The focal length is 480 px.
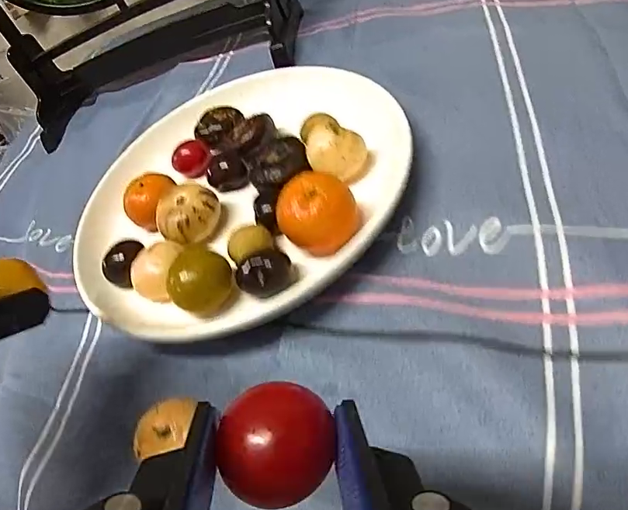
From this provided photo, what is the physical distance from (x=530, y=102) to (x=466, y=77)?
6.0cm

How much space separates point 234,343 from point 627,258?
22.8cm

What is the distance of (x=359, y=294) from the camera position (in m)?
0.263

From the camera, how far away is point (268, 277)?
0.260 m

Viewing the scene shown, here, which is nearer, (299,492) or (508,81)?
(299,492)

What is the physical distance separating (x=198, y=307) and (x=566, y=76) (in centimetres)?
30.8

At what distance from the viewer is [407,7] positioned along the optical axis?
0.440m

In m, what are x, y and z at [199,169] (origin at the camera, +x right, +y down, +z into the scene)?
(-0.091, -0.069, 0.370)

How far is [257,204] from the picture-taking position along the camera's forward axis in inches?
11.87

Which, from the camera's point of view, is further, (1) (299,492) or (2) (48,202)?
(2) (48,202)

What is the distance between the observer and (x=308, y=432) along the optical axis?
103 millimetres

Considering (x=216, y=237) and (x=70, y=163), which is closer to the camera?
(x=216, y=237)

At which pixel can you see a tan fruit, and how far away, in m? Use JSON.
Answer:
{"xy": [164, 427], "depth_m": 0.224}

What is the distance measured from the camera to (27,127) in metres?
0.625

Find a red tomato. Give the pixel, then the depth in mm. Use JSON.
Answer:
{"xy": [275, 445], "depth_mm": 103}

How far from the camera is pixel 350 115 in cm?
34.6

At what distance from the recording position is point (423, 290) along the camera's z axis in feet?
0.824

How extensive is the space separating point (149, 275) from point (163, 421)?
10.0 centimetres

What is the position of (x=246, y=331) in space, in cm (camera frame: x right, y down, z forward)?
(-3.9, 4.5, 27.4)

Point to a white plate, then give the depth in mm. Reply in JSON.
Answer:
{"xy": [385, 130], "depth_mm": 312}
